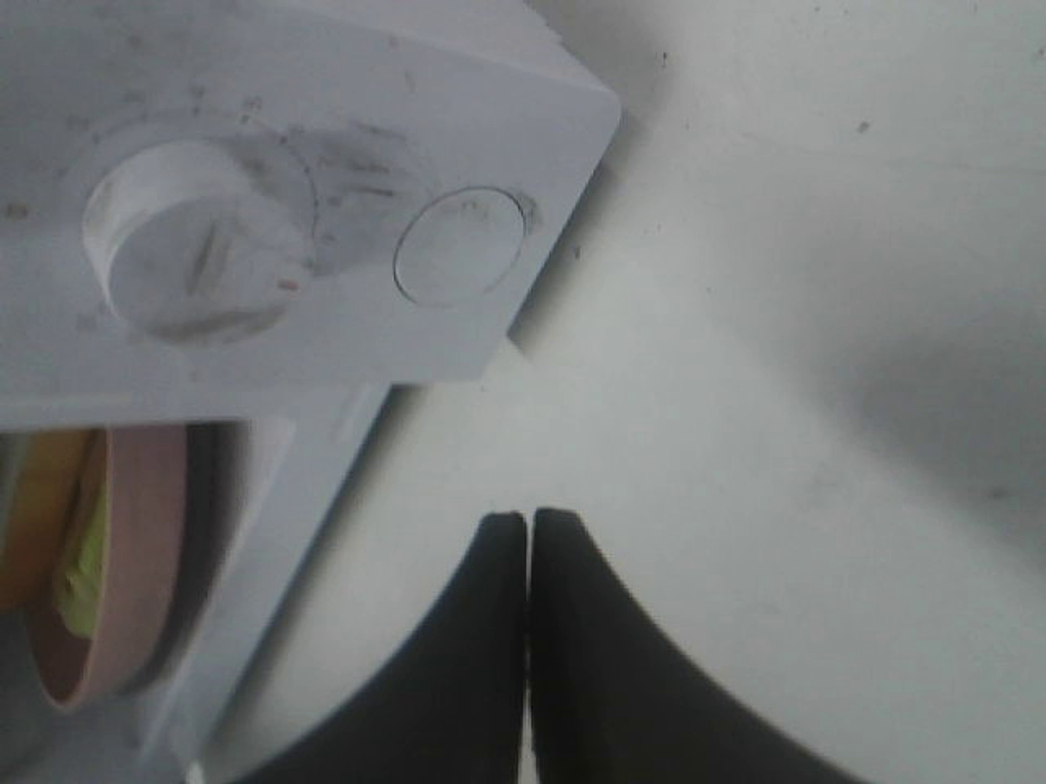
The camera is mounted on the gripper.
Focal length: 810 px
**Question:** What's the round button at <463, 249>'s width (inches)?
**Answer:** 1.4 inches.

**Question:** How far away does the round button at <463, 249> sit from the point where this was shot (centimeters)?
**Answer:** 19.9 centimeters.

